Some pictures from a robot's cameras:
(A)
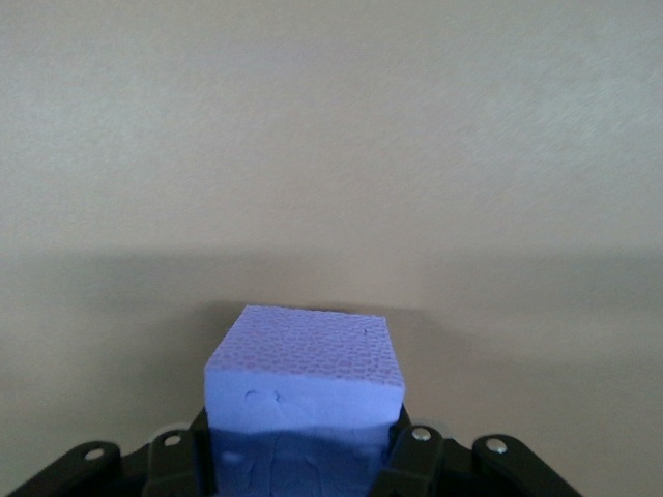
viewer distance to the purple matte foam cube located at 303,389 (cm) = 11.6
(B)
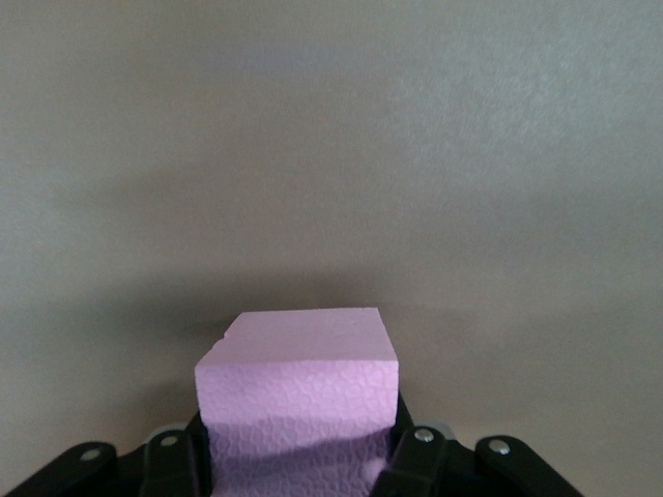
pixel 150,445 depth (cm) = 11.0
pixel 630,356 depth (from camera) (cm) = 18.3
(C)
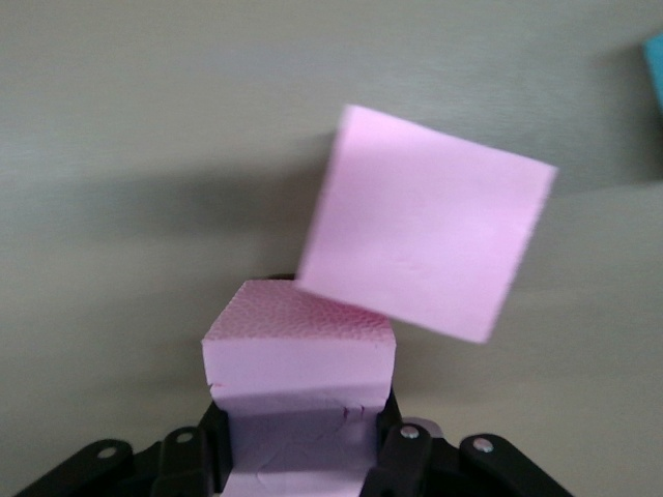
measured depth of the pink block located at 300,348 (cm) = 11.7
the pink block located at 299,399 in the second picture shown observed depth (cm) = 11.2
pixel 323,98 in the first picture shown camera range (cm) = 20.3
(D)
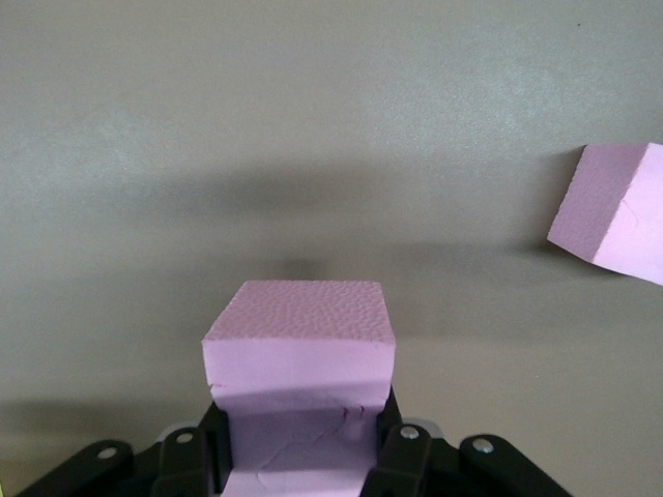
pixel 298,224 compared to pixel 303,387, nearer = pixel 303,387
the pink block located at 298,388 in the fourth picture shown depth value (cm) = 12.2
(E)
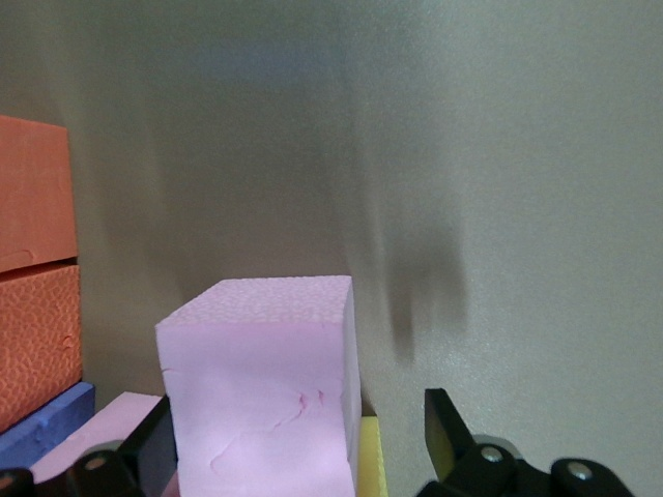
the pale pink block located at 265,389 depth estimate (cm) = 12.3
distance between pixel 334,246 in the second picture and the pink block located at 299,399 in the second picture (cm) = 8.8
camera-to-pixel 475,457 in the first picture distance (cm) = 10.6
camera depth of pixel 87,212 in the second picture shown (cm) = 19.6
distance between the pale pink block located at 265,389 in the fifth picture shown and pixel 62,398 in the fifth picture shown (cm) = 12.5
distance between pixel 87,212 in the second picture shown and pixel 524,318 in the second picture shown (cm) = 21.6
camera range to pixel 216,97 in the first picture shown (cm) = 20.6
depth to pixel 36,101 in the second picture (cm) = 19.1
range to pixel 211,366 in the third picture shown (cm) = 11.9
